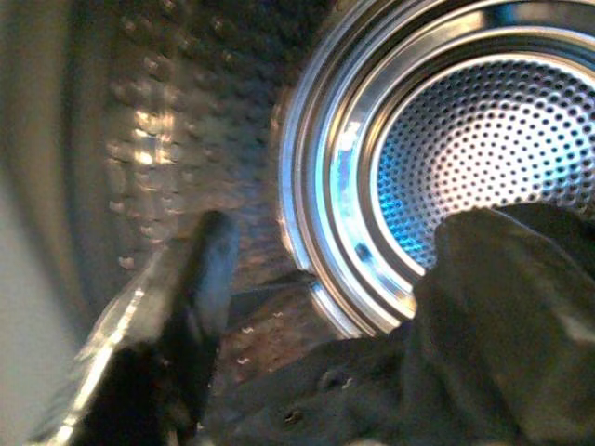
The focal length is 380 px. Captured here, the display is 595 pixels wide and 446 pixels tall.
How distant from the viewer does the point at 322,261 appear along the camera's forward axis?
604mm

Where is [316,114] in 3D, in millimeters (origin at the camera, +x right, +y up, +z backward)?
(29, 159, -575)

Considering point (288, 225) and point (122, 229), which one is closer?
point (122, 229)

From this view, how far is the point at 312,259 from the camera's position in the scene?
60.5 cm

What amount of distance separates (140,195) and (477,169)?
0.437 meters

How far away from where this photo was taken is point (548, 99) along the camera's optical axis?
457mm

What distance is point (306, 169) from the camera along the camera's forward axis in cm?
59.9

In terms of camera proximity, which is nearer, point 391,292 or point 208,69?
point 208,69

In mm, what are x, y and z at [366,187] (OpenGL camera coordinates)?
(109, 50, -599)

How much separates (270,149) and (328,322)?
28.7 centimetres

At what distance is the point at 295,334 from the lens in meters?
0.583

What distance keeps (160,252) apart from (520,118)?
0.532 metres

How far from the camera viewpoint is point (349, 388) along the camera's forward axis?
0.397 ft

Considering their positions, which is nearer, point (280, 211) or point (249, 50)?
point (249, 50)

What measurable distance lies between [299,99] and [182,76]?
210mm

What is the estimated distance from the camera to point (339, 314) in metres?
0.589

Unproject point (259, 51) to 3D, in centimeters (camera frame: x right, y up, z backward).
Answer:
(-4.8, 20.9, -47.0)

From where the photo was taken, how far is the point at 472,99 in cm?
50.7

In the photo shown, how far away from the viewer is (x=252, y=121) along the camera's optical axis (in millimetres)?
520

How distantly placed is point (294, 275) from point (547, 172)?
377 millimetres

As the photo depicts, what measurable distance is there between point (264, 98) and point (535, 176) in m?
0.373
